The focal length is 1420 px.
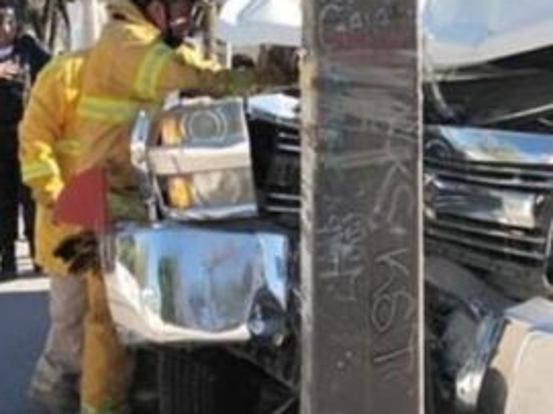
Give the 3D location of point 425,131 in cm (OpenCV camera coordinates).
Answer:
(43, -22, 410)

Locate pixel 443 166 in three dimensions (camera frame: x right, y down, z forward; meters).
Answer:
(0.48, -0.12, 4.07)

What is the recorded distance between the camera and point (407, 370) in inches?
149

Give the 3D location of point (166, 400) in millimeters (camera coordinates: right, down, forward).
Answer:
(-365, 651, 4886)

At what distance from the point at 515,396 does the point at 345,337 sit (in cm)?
47

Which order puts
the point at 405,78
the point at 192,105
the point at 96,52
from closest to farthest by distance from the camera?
the point at 405,78, the point at 192,105, the point at 96,52

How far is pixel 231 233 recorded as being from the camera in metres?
4.08

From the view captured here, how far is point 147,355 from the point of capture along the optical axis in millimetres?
5238

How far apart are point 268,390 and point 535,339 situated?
194 centimetres

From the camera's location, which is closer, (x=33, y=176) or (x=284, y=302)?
(x=284, y=302)

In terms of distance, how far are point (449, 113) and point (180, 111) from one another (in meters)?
0.81

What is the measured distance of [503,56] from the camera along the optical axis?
413 centimetres

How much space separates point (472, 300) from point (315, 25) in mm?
868

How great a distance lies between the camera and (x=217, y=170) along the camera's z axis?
4250 millimetres

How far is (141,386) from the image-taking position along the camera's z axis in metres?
5.25

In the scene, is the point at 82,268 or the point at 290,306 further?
the point at 82,268

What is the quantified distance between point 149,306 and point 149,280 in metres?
0.07

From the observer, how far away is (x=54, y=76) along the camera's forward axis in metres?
5.57

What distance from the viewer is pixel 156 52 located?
507 cm

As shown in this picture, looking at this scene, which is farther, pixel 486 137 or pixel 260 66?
pixel 260 66

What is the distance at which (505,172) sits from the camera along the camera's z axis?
388cm

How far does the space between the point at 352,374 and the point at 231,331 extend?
1.35 feet

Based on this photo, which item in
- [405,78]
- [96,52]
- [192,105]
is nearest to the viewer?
[405,78]
